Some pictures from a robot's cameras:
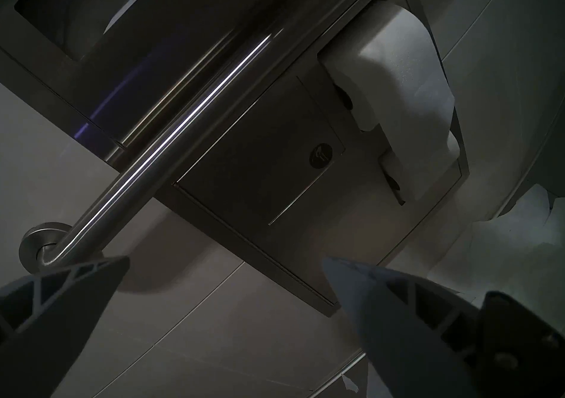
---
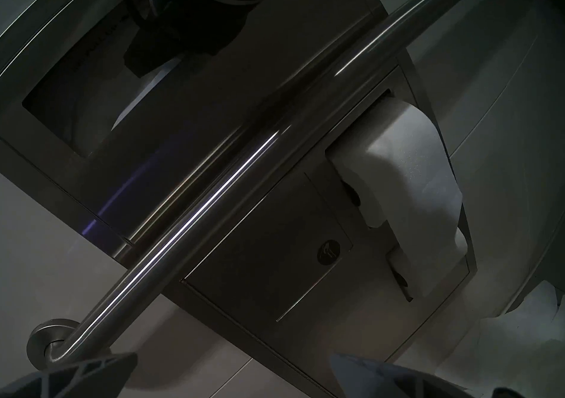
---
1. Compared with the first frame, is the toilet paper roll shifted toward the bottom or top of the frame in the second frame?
bottom
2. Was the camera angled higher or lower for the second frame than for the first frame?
higher
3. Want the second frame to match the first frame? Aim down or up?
down
